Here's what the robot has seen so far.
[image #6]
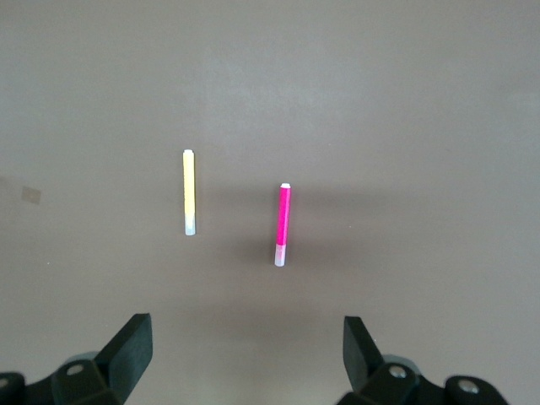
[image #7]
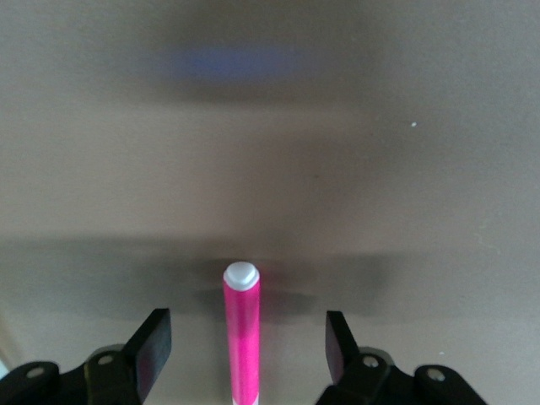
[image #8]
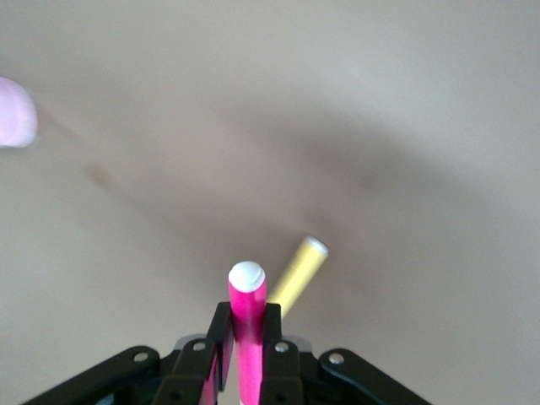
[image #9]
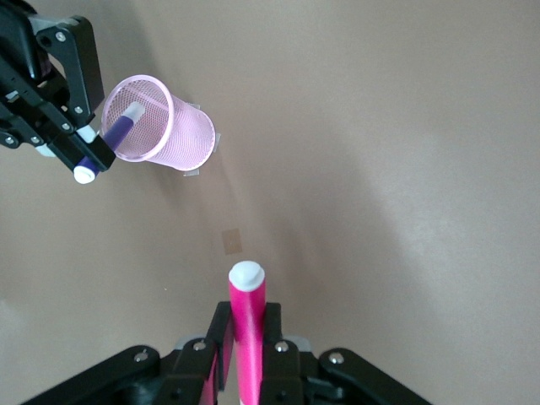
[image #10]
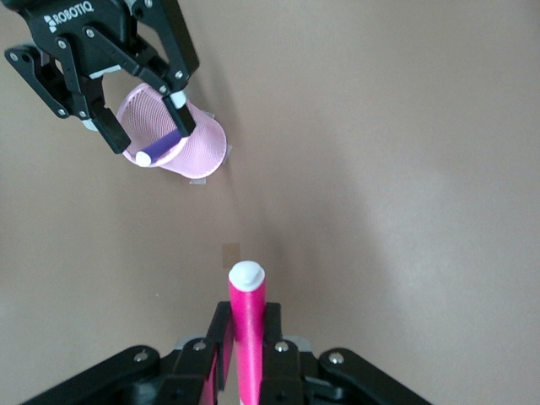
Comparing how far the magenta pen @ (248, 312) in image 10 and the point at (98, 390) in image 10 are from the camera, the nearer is the point at (98, 390) in image 10.
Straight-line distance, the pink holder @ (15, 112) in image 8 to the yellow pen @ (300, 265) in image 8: 14.5 in.
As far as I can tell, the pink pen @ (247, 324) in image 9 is 5.6 in from the camera.
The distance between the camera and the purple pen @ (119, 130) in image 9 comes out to 12.7 in.
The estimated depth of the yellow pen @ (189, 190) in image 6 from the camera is 19.9 in.
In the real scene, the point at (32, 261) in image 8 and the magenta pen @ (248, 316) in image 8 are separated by 17.8 in, point to point.
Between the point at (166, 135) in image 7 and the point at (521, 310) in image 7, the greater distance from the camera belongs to the point at (521, 310) in image 7.
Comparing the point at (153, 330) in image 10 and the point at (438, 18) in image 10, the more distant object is the point at (153, 330) in image 10.
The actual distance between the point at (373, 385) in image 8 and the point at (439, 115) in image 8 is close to 9.7 in.
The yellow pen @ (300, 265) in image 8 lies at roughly 13.2 in from the camera.
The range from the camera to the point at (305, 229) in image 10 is 14.9 in.
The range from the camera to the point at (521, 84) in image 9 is 12.4 in.
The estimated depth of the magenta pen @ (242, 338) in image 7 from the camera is 6.1 in.
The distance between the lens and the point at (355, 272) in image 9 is 14.0 in.
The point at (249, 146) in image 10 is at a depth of 15.9 in.
